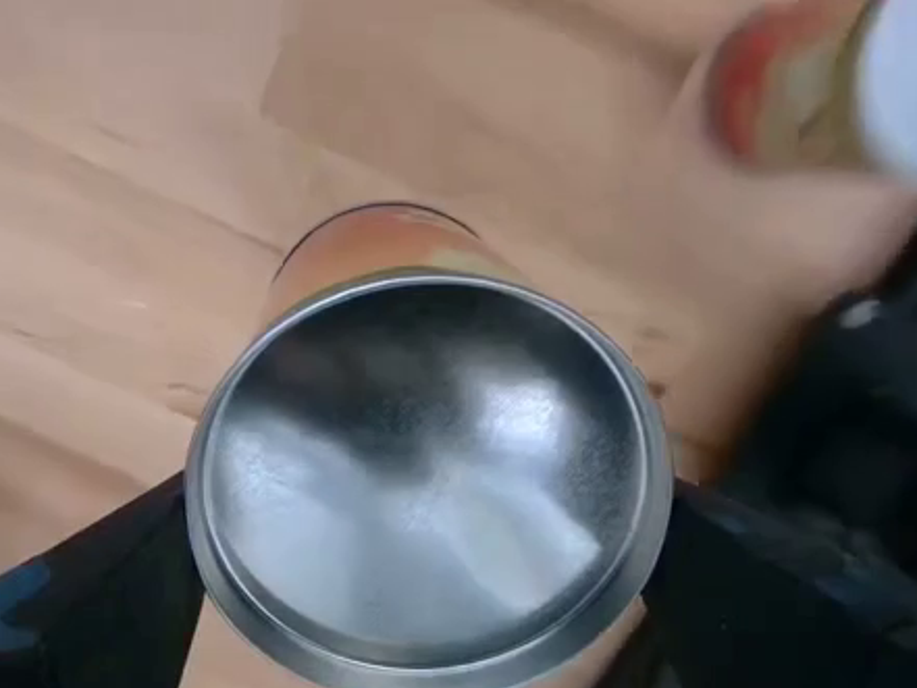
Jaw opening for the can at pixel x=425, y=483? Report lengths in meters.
0.064
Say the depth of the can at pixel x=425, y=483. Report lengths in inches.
3.8
